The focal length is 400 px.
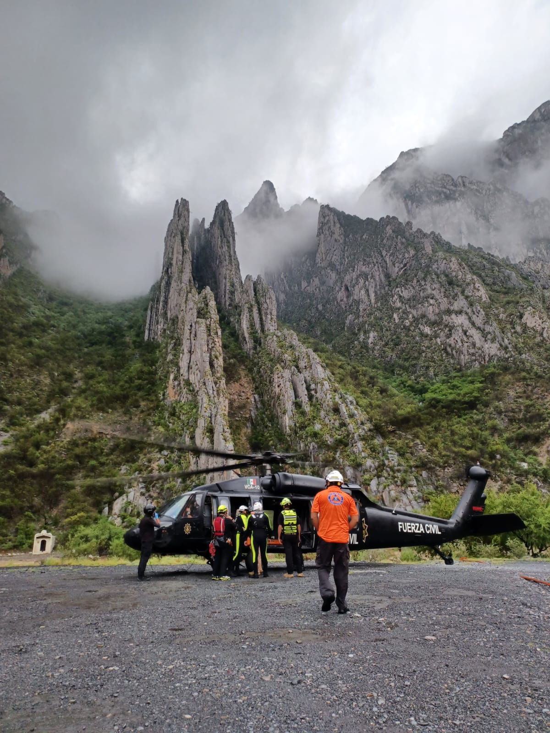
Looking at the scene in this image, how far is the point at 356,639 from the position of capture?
371 cm

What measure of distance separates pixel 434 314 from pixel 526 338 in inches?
634

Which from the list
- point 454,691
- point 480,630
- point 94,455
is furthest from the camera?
point 94,455

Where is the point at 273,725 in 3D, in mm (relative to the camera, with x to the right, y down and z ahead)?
(-6, 1958, 2156)

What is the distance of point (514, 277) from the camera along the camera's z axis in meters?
79.2

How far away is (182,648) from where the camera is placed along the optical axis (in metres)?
3.65

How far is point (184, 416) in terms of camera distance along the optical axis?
45.6 m

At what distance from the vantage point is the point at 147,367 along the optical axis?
55594 mm

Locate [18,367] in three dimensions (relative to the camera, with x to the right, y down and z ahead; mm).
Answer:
(-31304, 140, 48250)

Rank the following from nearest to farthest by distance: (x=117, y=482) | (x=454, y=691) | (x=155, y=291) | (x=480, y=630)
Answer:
(x=454, y=691), (x=480, y=630), (x=117, y=482), (x=155, y=291)

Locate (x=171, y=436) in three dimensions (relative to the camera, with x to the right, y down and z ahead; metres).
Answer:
(-11.32, 7.67, 43.19)

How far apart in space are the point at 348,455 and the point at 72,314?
5064cm

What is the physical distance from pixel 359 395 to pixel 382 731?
57.7m

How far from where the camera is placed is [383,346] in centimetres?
7856

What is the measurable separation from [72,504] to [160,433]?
10892 mm

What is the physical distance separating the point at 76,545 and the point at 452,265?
79.5 m

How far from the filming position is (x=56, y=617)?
5.05 metres

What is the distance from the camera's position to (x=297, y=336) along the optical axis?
64062mm

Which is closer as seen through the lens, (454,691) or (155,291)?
(454,691)

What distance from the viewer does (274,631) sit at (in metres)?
4.11

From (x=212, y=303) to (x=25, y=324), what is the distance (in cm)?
2619

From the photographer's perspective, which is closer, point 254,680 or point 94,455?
point 254,680

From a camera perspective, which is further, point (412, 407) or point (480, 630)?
point (412, 407)
